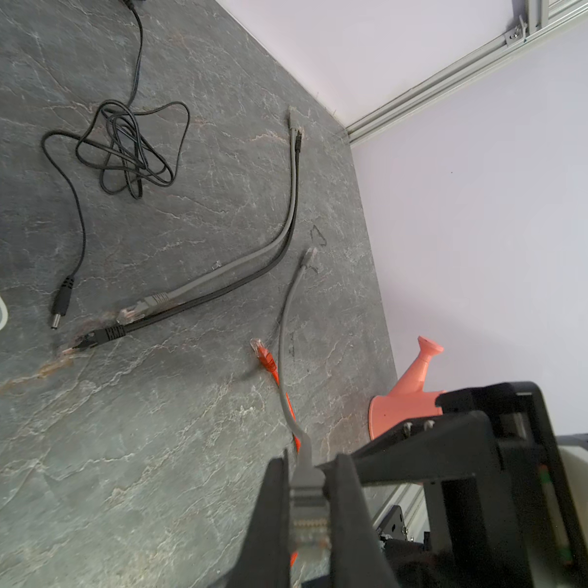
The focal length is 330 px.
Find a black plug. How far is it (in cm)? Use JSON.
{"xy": [62, 301], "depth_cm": 21.8}
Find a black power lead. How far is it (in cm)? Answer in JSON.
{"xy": [144, 164], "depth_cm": 27.9}
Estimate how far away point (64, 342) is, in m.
0.220
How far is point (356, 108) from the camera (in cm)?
78.3
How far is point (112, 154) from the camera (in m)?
0.279
